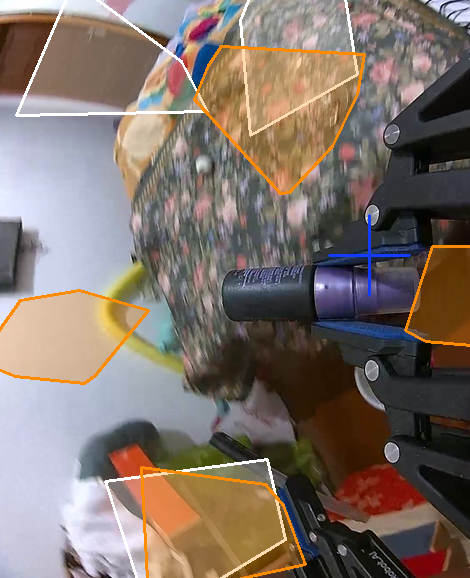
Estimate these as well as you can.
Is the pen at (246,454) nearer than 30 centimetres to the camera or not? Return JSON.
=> {"result": true}
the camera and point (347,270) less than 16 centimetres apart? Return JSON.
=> {"result": true}
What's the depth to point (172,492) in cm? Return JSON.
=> {"result_cm": 45.6}
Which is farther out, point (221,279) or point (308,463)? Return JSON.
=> {"result": "point (308,463)"}
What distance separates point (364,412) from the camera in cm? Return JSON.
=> {"result_cm": 74.5}
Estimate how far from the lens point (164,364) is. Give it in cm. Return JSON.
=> {"result_cm": 117.7}
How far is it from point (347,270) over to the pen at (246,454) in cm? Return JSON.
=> {"result_cm": 14.5}
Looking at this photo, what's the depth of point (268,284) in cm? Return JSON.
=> {"result_cm": 11.3}
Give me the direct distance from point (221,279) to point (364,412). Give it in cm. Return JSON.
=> {"result_cm": 66.7}
